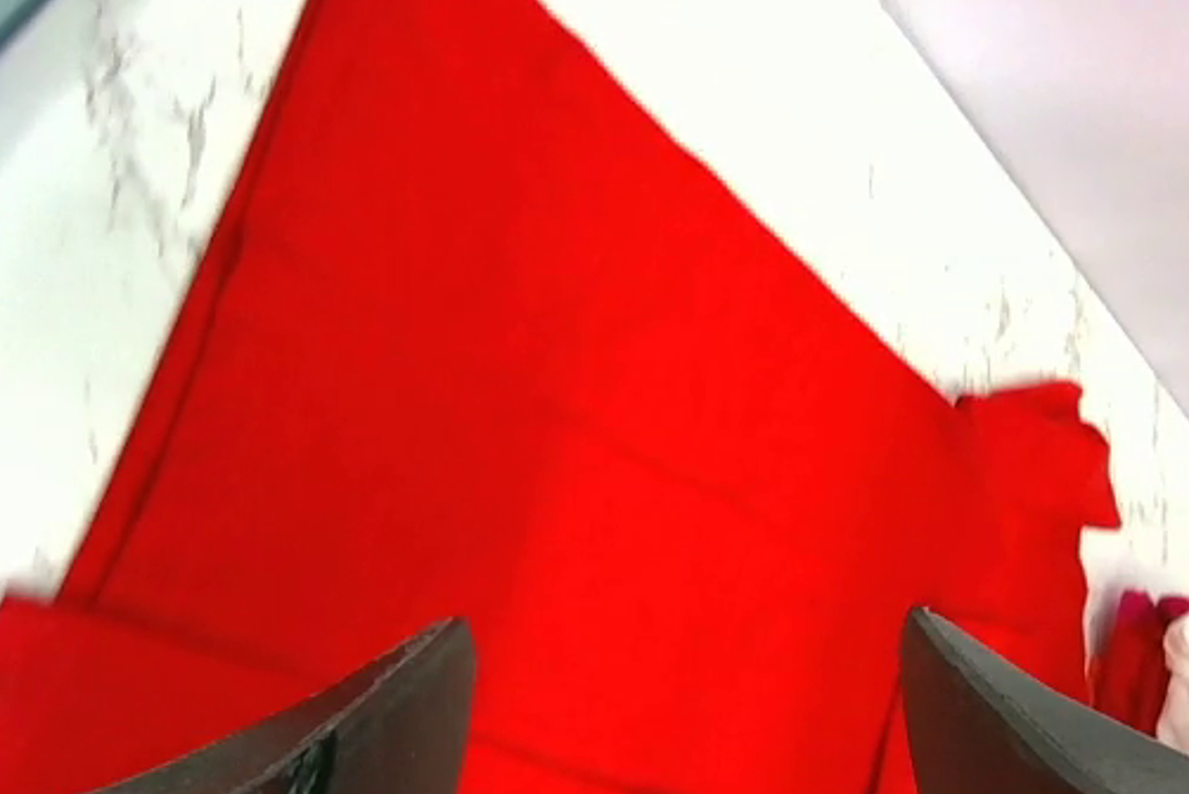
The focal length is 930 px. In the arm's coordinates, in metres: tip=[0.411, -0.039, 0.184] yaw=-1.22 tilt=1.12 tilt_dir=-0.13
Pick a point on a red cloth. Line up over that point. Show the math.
Red cloth: at (498, 373)
Spot straight below the gripper: (291, 609)
Gap right in the image: about 0.066 m
Gap up in the image: about 0.079 m
Image right, in the arm's axes = (cos(yaw), sin(yaw)) = (cos(-1.22), sin(-1.22)) = (0.344, -0.939)
Image up, in the arm's axes = (-sin(yaw), cos(yaw)) = (0.939, 0.344)
Move = gap right * image right + gap up * image up = 0.066 * (0.344, -0.939) + 0.079 * (0.939, 0.344) = (0.097, -0.035) m
Target = tip + move = (0.411, -0.039) + (0.097, -0.035) = (0.508, -0.074) m
Distance to move = sqrt(0.097^2 + (-0.035)^2) = 0.103 m
Already lined up (within 0.02 m)? 0.103 >= 0.02, so no
